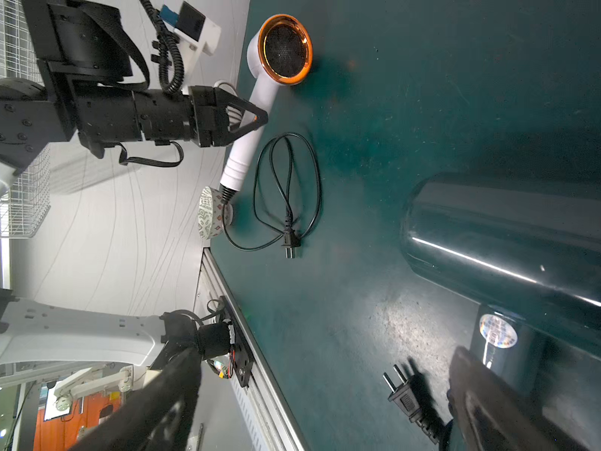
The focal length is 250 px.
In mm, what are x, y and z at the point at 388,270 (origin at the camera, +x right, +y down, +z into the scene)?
(93, 44, 258)

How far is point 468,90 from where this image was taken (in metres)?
0.202

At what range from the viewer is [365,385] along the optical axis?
27.5 centimetres

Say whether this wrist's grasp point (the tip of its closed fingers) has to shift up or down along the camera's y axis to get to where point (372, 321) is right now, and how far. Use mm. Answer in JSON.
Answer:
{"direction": "down", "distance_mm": 49}

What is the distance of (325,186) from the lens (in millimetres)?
351

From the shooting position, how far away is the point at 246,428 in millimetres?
504

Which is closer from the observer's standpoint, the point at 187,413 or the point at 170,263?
the point at 187,413

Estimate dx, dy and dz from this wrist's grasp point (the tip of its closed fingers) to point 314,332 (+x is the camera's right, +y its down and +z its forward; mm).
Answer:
(12, 89, 259)

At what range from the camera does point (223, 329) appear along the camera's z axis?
0.562 meters

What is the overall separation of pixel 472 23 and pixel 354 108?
0.453 ft

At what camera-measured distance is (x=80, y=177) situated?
616mm

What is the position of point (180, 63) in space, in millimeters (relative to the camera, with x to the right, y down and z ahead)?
(-130, -167, 287)

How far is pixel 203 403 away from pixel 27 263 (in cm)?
52.2

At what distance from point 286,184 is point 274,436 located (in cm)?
38.1

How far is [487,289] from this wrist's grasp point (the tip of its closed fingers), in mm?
100

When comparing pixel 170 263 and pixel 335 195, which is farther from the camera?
pixel 170 263

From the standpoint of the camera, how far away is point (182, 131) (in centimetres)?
30.1

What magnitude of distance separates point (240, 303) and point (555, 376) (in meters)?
0.520

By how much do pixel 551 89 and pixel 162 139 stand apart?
0.360 metres

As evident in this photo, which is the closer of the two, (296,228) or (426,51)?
(426,51)

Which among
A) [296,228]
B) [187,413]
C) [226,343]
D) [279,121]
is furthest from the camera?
[226,343]

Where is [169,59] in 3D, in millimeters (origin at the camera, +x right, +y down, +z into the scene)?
(-142, -170, 288)

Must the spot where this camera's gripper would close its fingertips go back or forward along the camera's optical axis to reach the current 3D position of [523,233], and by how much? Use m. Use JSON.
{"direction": "forward", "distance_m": 0.020}

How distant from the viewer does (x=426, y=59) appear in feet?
0.772

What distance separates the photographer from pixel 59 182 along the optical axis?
1.975ft

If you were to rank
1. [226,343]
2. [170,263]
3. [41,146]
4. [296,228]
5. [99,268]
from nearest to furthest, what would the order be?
[41,146] → [296,228] → [226,343] → [99,268] → [170,263]

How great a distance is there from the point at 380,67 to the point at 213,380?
74.0cm
